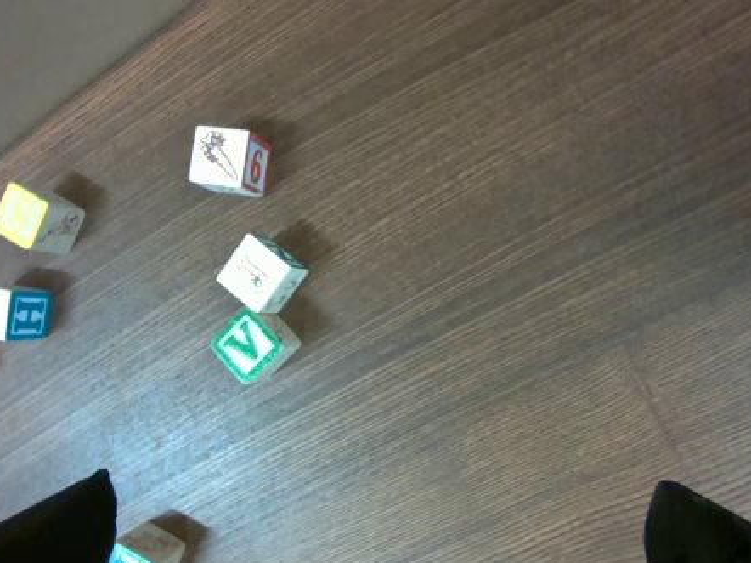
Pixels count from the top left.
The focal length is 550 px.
If this photo were rotated 180 degrees, would the green-lettered cube at (255, 342) end up left of centre?
A. yes
B. no
B
If y counts upward from the bottom of the image, does max(y of the yellow cube at (39, 220), y of the green-lettered cube at (255, 342)) equal the y of the yellow cube at (39, 220)?
A. no
B. yes
B
Poking the white cube at (228, 162) so it moves toward the image's vertical centre line: left or right side?
A. left
B. right
A
If the yellow cube at (39, 220) tows the white cube at (228, 162) behind it, which way is the pair heading in the image, left or right?
A. right
B. left
B
Would sliding the green-lettered cube at (255, 342) leftward in the image start closing the horizontal gap to the yellow cube at (39, 220)?
A. no
B. yes
B
